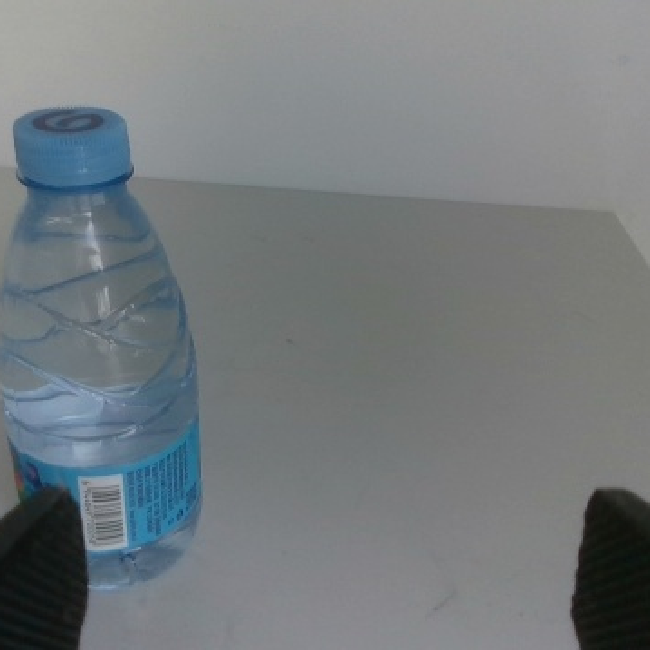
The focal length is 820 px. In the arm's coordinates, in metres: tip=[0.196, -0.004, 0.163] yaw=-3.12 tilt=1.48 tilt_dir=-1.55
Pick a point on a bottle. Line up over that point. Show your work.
Bottle: pixel (95, 352)
Where the gripper would land: below the picture
Gap right in the picture ≈ -0.064 m
Gap up in the picture ≈ 0.121 m
Picture right, in the arm's axes = (cos(yaw), sin(yaw)) = (cos(-3.12), sin(-3.12)) = (-1.000, -0.022)
Picture up, in the arm's axes = (-sin(yaw), cos(yaw)) = (0.022, -1.000)
Move = gap right × picture right + gap up × picture up = -0.064 × (-1.000, -0.022) + 0.121 × (0.022, -1.000) = (0.067, -0.120) m
Target = tip + move = (0.196, -0.004) + (0.067, -0.120) = (0.263, -0.124) m
Distance to move = √(0.067² + (-0.120)²) = 0.137 m
Already lined up (within 0.02 m)? 0.137 ≥ 0.02, so no
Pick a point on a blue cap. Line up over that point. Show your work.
Blue cap: pixel (73, 154)
Where the gripper would land: below the picture
Gap right in the picture ≈ -0.065 m
Gap up in the picture ≈ 0.118 m
Picture right, in the arm's axes = (cos(yaw), sin(yaw)) = (cos(-3.12), sin(-3.12)) = (-1.000, -0.022)
Picture up, in the arm's axes = (-sin(yaw), cos(yaw)) = (0.022, -1.000)
Move = gap right × picture right + gap up × picture up = -0.065 × (-1.000, -0.022) + 0.118 × (0.022, -1.000) = (0.068, -0.117) m
Target = tip + move = (0.196, -0.004) + (0.068, -0.117) = (0.264, -0.121) m
Distance to move = √(0.068² + (-0.117)²) = 0.135 m
Already lined up (within 0.02 m)? 0.135 ≥ 0.02, so no
